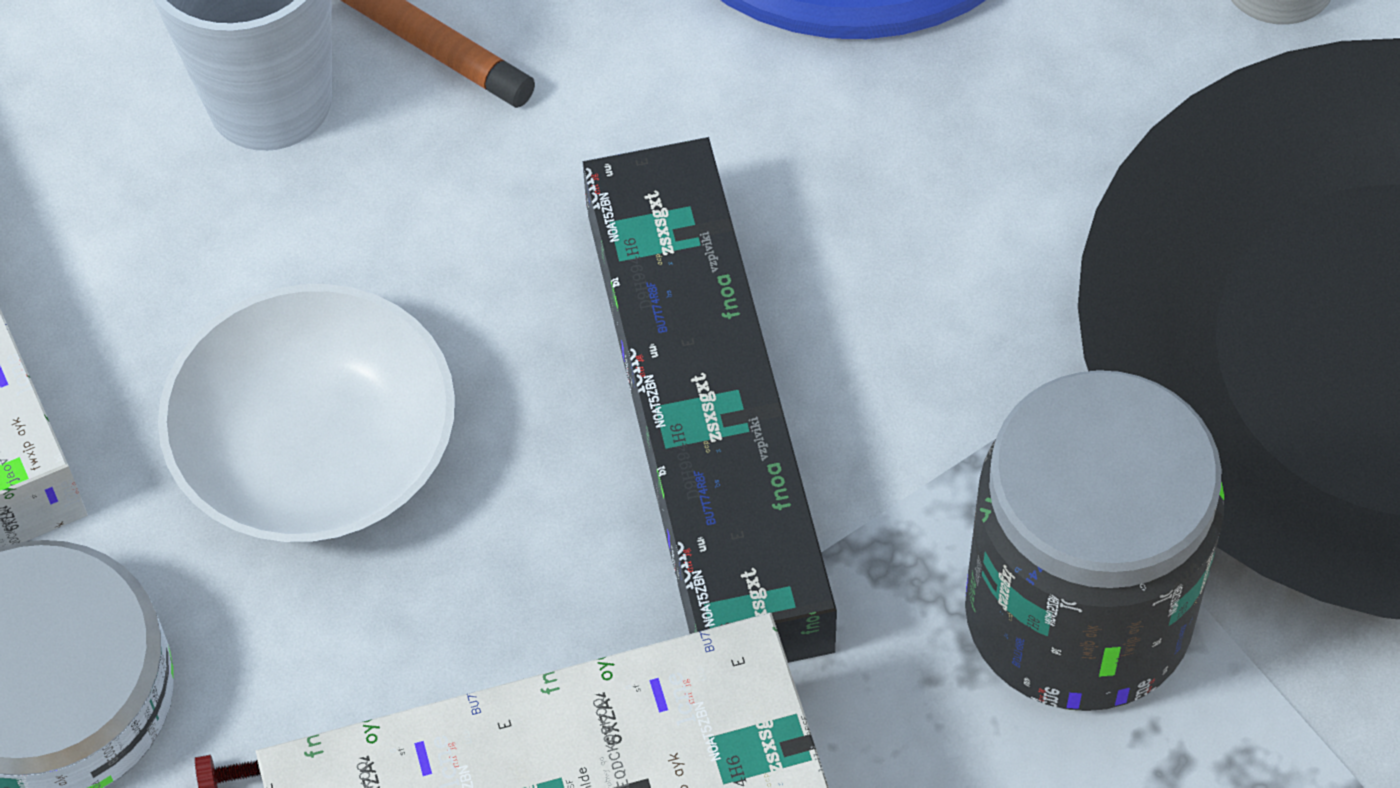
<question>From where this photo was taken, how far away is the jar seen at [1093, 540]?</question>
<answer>0.98 meters.</answer>
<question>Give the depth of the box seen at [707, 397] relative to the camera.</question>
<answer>1.09 meters.</answer>
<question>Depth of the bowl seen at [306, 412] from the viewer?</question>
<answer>1.12 meters.</answer>
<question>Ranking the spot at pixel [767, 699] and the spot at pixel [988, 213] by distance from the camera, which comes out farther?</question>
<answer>The spot at pixel [988, 213].</answer>
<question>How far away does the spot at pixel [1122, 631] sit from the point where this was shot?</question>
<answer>1.00 meters.</answer>
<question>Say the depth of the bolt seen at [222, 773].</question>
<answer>1.05 meters.</answer>
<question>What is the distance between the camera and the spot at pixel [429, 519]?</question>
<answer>1.10 meters.</answer>
